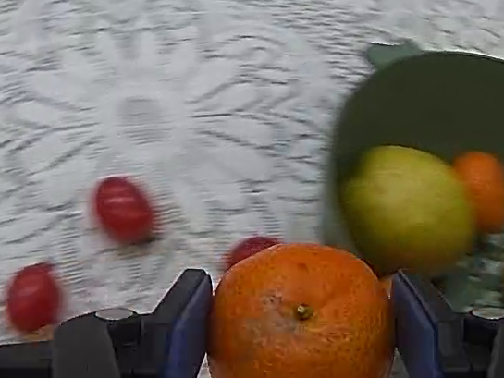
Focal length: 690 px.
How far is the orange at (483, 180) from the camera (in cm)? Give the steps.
Real size ≈ 4.6 cm
Edges: (472, 151), (502, 229)
Apparent size = √((502 - 472)² + (229 - 151)²) = 84 px
Depth = focal length × real size / apparent size = 690 × 4.6 / 84 = 37.8 cm
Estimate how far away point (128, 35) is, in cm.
42.2
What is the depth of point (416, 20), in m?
0.52
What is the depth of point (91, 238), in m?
0.32
